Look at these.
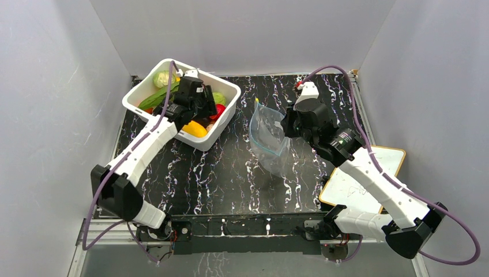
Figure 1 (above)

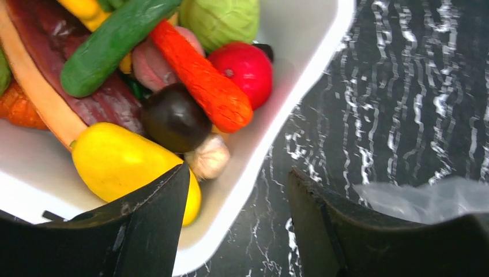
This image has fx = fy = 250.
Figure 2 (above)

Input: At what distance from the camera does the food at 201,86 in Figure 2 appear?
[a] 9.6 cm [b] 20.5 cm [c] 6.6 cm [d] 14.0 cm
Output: [b] 20.5 cm
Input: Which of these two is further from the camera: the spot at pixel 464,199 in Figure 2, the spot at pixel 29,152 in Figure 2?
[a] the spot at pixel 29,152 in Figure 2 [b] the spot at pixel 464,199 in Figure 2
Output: [b] the spot at pixel 464,199 in Figure 2
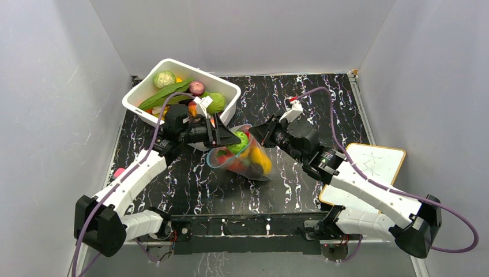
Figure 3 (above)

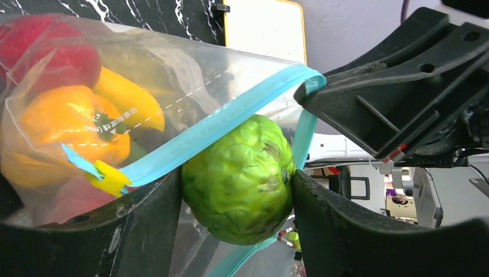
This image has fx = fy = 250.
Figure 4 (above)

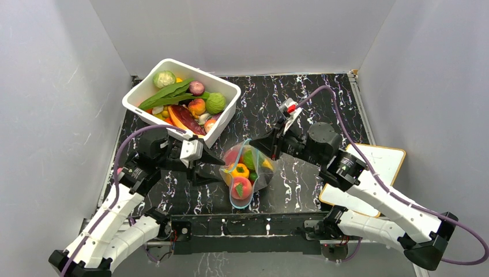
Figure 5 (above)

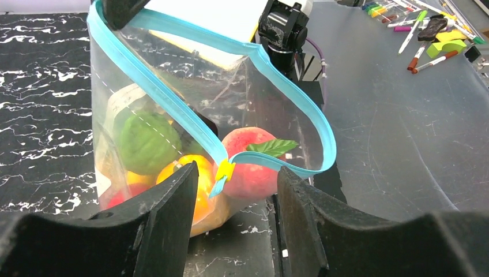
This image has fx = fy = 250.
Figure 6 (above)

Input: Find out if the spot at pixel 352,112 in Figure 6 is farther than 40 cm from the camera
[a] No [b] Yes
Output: [b] Yes
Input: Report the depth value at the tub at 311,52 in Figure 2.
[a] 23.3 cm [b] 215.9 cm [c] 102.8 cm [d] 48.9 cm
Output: [a] 23.3 cm
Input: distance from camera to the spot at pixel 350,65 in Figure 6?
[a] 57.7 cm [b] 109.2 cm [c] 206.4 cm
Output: [a] 57.7 cm
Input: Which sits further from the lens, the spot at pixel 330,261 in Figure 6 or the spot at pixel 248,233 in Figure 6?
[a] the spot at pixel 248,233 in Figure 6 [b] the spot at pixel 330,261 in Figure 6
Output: [a] the spot at pixel 248,233 in Figure 6
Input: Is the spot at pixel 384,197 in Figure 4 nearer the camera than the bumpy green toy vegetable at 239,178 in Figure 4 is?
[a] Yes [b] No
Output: [b] No
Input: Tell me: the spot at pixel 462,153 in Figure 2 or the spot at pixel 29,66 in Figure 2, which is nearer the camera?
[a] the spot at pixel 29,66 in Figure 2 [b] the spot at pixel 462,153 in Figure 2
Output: [a] the spot at pixel 29,66 in Figure 2
